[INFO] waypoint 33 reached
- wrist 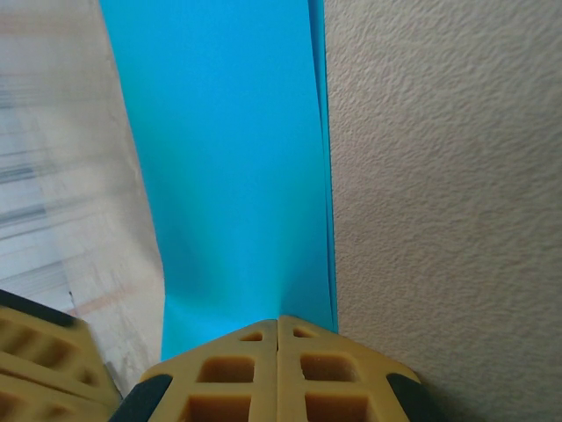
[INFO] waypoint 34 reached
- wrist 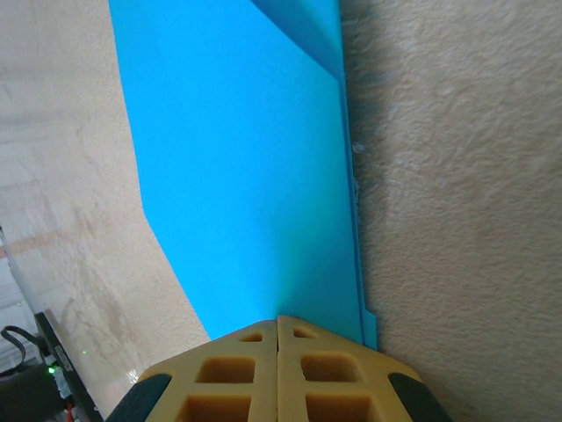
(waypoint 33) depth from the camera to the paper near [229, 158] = 8.9 cm.
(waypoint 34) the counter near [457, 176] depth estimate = 5.3 cm.
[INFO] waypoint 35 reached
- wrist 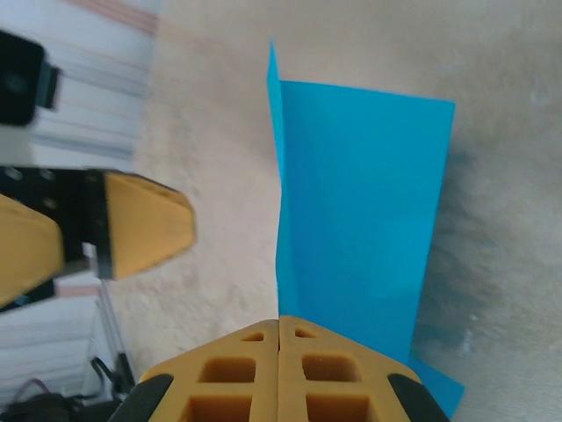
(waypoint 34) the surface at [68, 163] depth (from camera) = 19.3 cm.
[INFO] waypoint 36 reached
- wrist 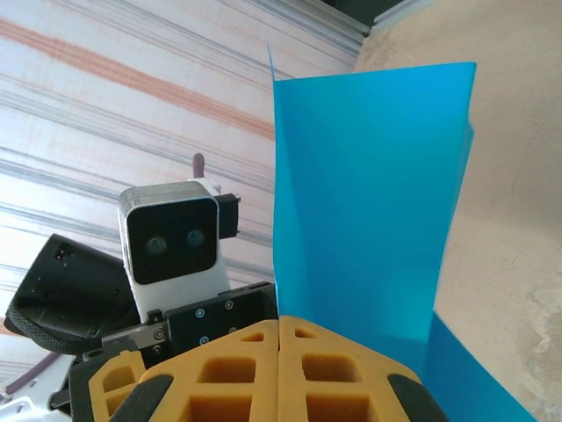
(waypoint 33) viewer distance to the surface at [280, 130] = 7.1 cm.
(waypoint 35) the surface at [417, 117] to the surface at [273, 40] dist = 18.8 cm.
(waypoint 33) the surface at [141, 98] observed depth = 12.1 cm.
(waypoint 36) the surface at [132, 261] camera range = 15.6 cm.
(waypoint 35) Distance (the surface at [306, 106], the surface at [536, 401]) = 13.7 cm.
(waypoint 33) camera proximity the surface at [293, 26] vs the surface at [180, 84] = The surface at [293, 26].
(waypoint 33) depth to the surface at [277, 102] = 6.9 cm.
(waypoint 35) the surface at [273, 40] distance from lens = 27.9 cm.
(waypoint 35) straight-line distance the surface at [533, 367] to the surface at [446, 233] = 5.9 cm.
